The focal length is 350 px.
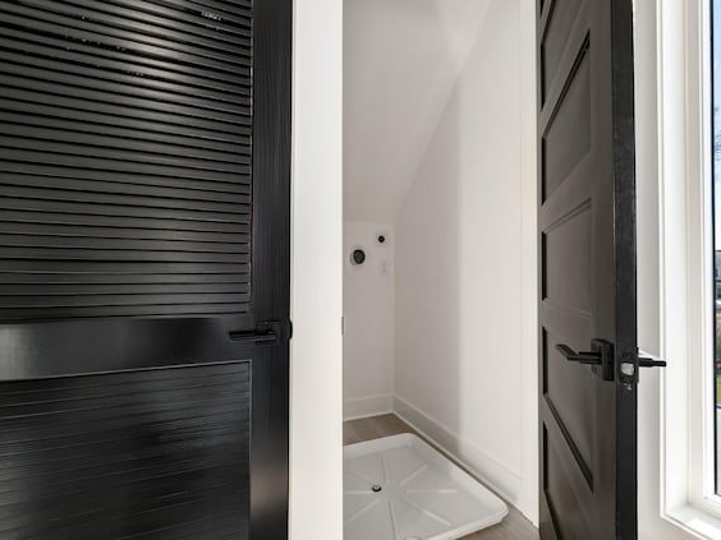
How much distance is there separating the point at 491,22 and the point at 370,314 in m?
1.99

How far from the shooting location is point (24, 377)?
845 millimetres

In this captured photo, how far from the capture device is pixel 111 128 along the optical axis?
919mm

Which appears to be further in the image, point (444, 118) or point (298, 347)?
point (444, 118)

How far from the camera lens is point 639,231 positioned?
1.14 meters

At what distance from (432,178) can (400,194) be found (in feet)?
1.12

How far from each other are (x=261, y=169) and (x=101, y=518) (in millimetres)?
1018

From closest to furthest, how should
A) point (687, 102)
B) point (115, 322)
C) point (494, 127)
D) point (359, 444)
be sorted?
point (115, 322)
point (687, 102)
point (494, 127)
point (359, 444)

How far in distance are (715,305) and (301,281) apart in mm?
1263

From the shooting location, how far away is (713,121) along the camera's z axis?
1052 millimetres

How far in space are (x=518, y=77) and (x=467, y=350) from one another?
1.43 meters

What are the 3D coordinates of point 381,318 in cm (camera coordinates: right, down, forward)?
(17, 39, 283)

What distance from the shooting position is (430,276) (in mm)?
2421

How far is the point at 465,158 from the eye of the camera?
6.76ft

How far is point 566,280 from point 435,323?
4.62 ft

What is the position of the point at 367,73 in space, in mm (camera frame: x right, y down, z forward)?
(43, -1163, 2094)

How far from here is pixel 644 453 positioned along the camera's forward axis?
1105 millimetres

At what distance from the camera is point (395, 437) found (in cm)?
224

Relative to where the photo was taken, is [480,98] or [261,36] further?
[480,98]

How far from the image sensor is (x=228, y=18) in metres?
1.04

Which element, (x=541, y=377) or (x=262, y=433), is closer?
(x=262, y=433)

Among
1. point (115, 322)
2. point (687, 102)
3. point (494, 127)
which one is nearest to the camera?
point (115, 322)

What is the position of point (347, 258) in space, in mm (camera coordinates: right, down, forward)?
(-99, -86, 2680)
